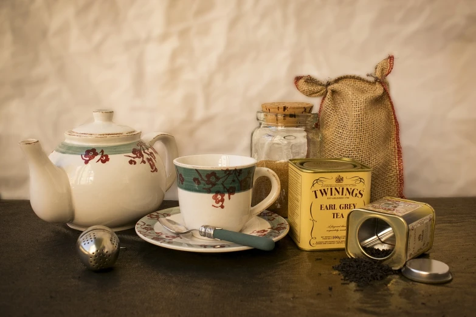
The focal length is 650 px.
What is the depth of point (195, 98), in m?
0.865
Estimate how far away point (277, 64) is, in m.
0.855
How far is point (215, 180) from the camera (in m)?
0.657
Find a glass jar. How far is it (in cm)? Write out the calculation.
Pixel: (282, 145)
Edges: (267, 208), (295, 102)
Apparent size = √((295 − 267)² + (208 − 102)²) = 110 px
True size ≈ 13.0 cm
Distance = focal length × true size / apparent size = 650 × 13.0 / 110 = 76.8 cm
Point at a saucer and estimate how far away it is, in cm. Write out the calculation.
Pixel: (207, 246)
Edges: (137, 232), (289, 230)
Apparent size = √((289 − 137)² + (232 − 230)²) = 152 px
True size ≈ 16.2 cm
Distance = focal length × true size / apparent size = 650 × 16.2 / 152 = 69.3 cm
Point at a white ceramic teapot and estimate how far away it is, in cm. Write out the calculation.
Pixel: (100, 174)
Edges: (30, 185), (172, 164)
Apparent size = √((172 − 30)² + (185 − 164)²) = 144 px
True size ≈ 15.5 cm
Distance = focal length × true size / apparent size = 650 × 15.5 / 144 = 70.0 cm
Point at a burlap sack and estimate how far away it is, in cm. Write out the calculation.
Pixel: (361, 125)
Edges: (337, 78), (399, 197)
Apparent size = √((399 − 337)² + (197 − 78)²) = 134 px
True size ≈ 15.6 cm
Distance = focal length × true size / apparent size = 650 × 15.6 / 134 = 75.7 cm
